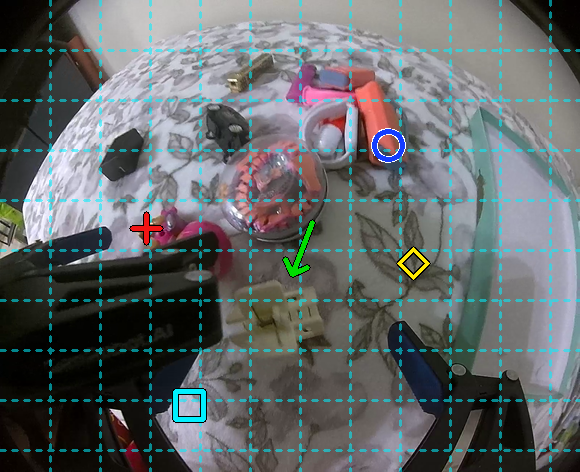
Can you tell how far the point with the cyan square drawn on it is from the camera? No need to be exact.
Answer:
123 millimeters.
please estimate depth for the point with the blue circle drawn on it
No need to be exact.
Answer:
132 millimeters.
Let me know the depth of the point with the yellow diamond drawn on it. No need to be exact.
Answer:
140 millimeters.
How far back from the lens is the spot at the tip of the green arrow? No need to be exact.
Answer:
144 millimeters.
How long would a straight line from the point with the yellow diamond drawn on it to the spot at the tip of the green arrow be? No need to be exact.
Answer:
85 millimeters.
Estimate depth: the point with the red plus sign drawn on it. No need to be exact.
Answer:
135 millimeters.
